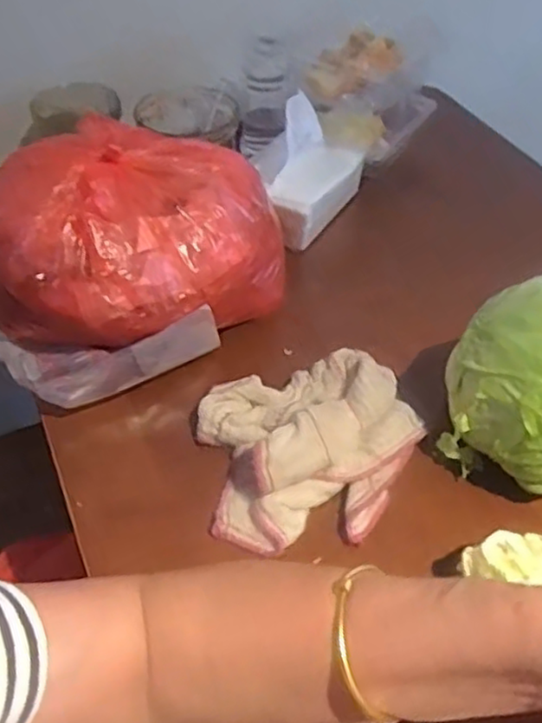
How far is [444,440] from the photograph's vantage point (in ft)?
1.591

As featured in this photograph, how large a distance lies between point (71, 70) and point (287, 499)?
0.491 metres

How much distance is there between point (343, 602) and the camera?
28.4cm

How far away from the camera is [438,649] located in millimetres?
253

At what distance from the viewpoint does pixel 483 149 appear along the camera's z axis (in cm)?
81.0

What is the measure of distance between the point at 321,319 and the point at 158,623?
433 mm

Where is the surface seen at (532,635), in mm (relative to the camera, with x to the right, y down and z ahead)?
(89, 94, 233)

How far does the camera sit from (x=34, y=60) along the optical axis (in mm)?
657

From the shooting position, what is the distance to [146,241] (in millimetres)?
501

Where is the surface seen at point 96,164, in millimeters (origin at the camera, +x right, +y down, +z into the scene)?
(-129, -146, 511)

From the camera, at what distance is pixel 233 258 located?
0.522 meters

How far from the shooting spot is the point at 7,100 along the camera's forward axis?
70.0 centimetres

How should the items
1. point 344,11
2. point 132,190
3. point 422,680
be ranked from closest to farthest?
point 422,680, point 132,190, point 344,11

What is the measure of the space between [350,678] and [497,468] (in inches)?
9.73

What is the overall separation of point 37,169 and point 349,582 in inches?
15.34

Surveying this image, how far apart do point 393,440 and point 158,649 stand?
23.8cm

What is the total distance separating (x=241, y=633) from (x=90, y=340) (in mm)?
296

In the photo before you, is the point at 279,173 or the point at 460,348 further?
the point at 279,173

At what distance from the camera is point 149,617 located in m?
0.325

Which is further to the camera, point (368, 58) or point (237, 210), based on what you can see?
point (368, 58)

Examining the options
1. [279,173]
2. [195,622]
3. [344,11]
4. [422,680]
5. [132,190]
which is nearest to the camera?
[422,680]

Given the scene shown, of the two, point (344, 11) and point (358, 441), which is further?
point (344, 11)

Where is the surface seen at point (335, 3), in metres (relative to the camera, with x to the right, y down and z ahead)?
(0.070, -0.390, 0.755)
